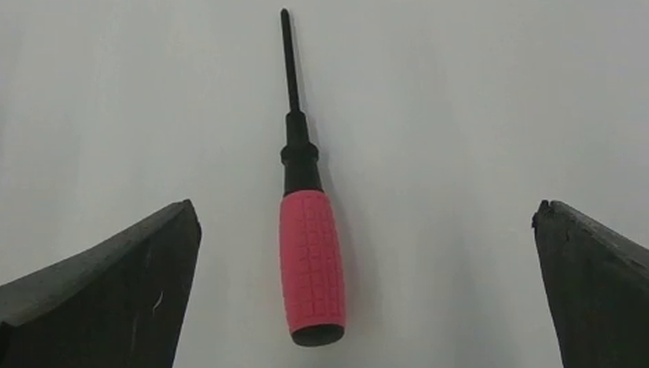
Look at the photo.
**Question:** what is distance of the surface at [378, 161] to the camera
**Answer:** Approximately 0.260 m

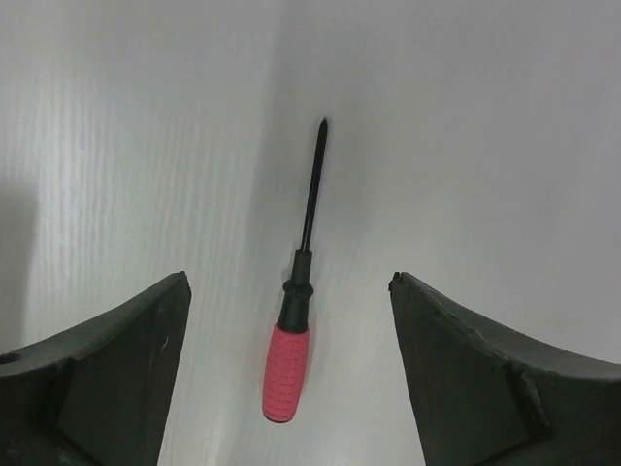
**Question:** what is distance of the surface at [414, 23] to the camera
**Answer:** Approximately 0.209 m

